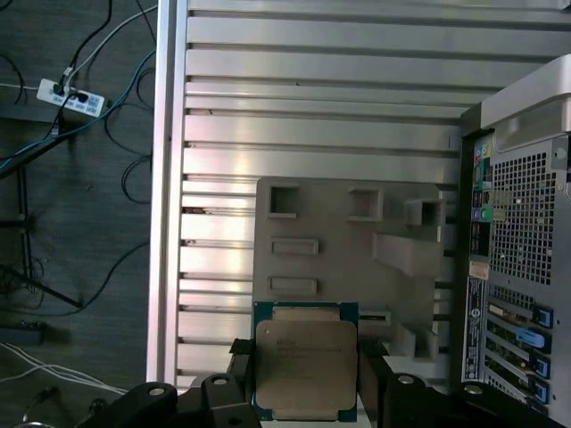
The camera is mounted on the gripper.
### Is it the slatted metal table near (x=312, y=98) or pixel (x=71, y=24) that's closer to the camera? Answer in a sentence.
Between the slatted metal table near (x=312, y=98) and pixel (x=71, y=24), the one that comes first in depth is the slatted metal table near (x=312, y=98).

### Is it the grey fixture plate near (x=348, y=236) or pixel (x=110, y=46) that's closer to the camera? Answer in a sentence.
Between the grey fixture plate near (x=348, y=236) and pixel (x=110, y=46), the one that comes first in depth is the grey fixture plate near (x=348, y=236).

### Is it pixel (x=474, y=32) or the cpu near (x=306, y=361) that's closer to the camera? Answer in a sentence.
Between pixel (x=474, y=32) and the cpu near (x=306, y=361), the one that comes first in depth is the cpu near (x=306, y=361).

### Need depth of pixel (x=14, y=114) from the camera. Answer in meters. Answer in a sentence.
Pixel (x=14, y=114) appears at a camera distance of 1.175 meters.

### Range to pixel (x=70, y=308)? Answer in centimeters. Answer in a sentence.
From the lens, pixel (x=70, y=308) is about 124.9 centimeters away.

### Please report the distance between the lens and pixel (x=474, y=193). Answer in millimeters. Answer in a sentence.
From where the picture was taken, pixel (x=474, y=193) is about 402 millimeters away.

